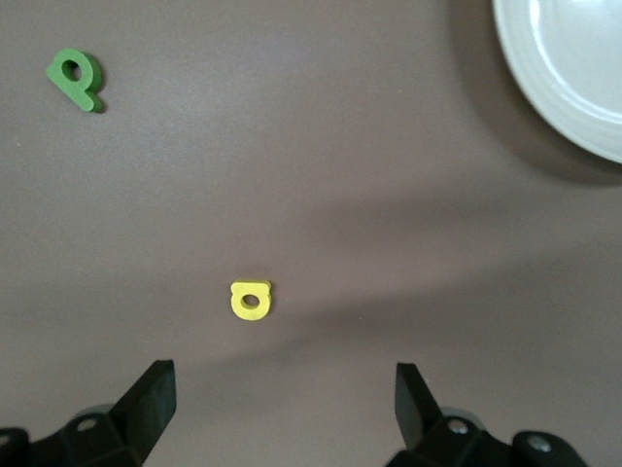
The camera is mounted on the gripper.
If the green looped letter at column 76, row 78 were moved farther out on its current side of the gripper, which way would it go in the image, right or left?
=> left
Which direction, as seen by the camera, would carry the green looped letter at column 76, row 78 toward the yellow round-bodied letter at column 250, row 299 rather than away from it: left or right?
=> right
